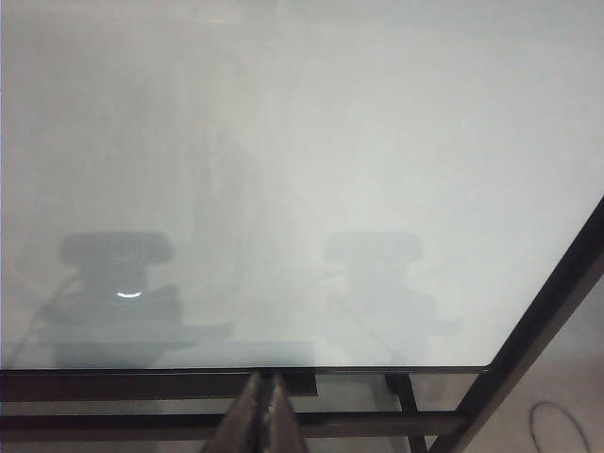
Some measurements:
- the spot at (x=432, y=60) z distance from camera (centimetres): 29.8
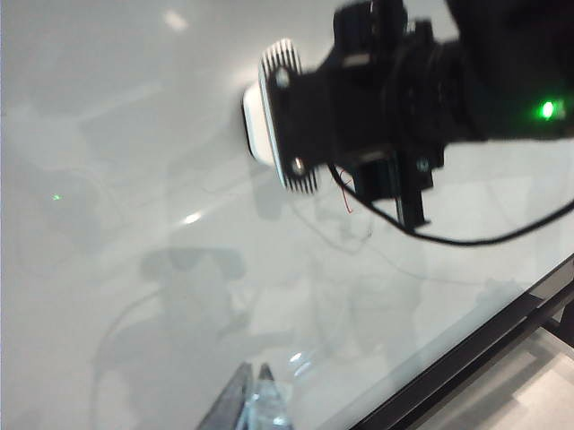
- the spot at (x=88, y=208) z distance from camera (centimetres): 28.9
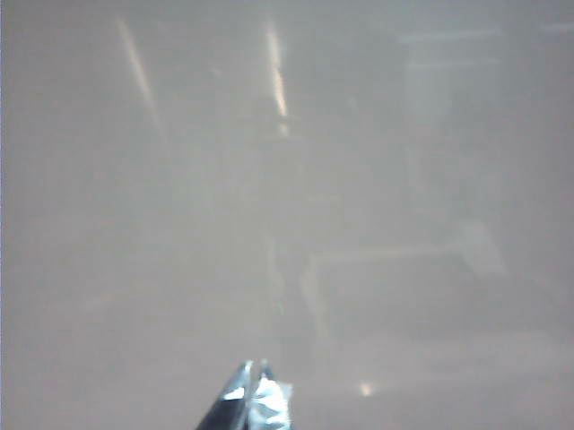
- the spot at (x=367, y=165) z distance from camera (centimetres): 30.5
